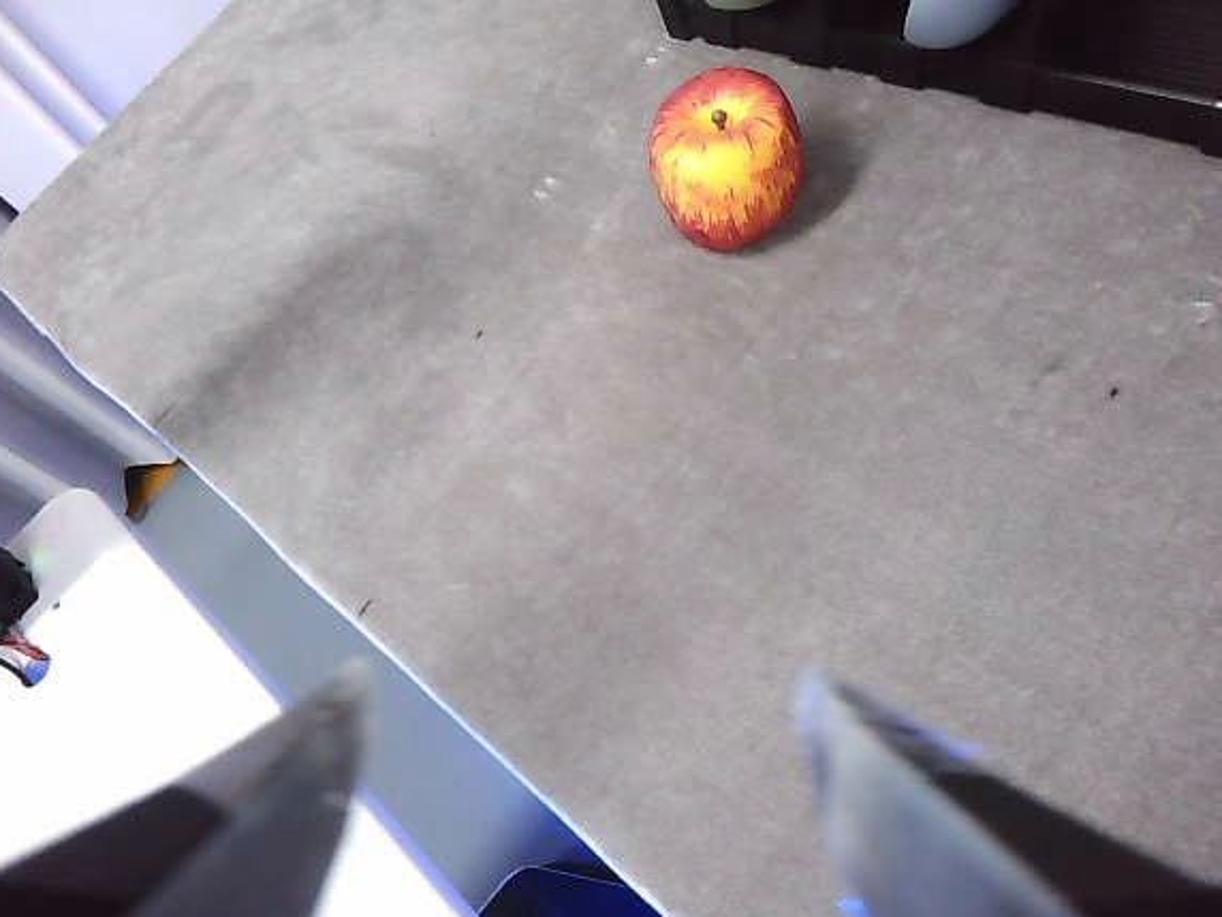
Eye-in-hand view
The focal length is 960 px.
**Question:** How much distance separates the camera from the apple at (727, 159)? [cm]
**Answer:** approx. 41.7 centimetres

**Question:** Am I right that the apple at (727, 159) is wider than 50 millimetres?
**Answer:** yes

